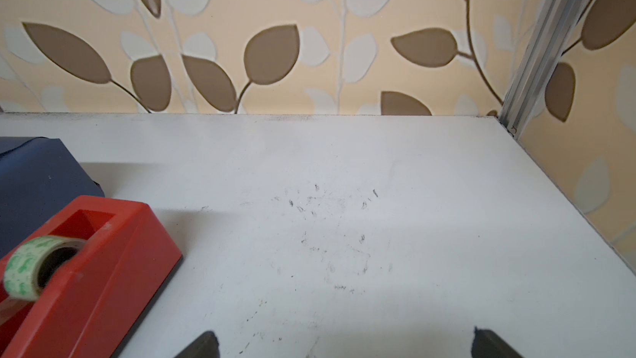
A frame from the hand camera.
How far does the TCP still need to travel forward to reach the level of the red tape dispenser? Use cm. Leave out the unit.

4.4

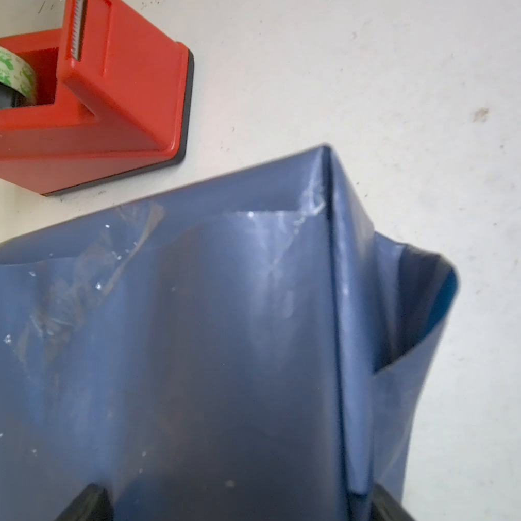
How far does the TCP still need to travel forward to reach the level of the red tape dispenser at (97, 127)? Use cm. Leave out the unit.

13.6

